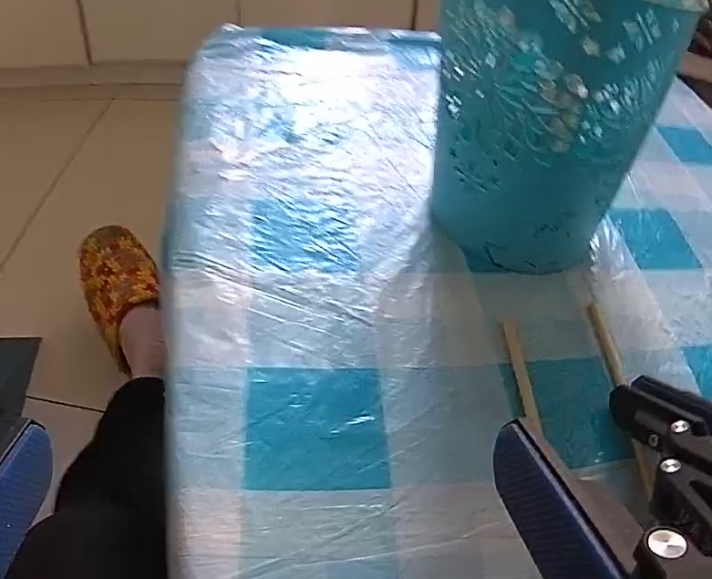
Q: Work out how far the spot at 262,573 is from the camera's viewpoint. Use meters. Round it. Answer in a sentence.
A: From where the picture was taken, the spot at 262,573 is about 0.17 m away.
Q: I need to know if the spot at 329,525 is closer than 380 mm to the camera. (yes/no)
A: yes
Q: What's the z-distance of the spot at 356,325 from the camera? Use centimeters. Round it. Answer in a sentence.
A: The spot at 356,325 has a depth from the camera of 25 cm.
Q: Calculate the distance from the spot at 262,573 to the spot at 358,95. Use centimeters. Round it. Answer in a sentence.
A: The distance of the spot at 262,573 from the spot at 358,95 is about 32 cm.
